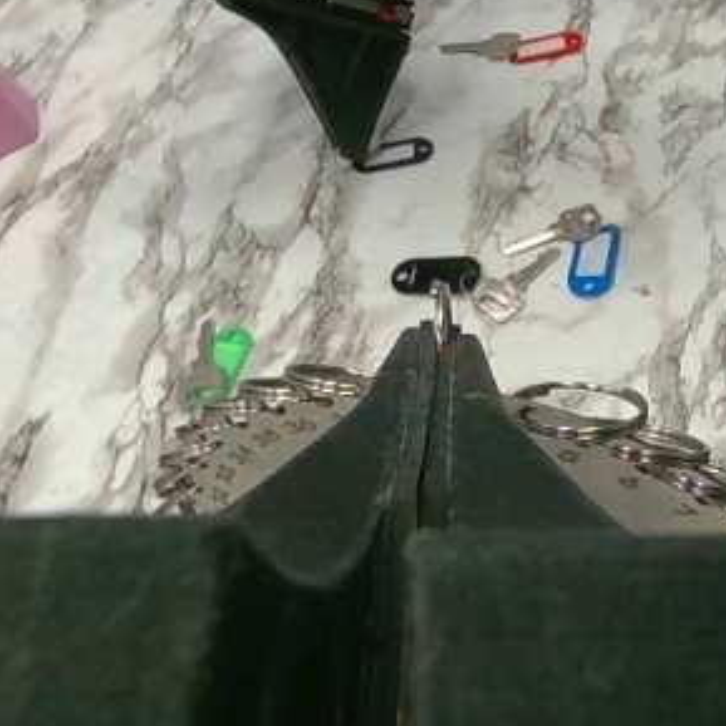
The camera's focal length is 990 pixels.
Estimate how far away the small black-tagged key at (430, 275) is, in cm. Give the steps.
Actual span ≈ 4.7 cm
Edge pixels: (392, 278), (480, 273)
Span in the image = √((480 - 392)² + (278 - 273)²) = 88 px
Depth = focal length × actual span / span in the image = 990 × 4.7 / 88 = 52.9 cm
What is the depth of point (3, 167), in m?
0.636
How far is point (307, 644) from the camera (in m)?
0.046
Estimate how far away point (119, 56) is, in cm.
70.2
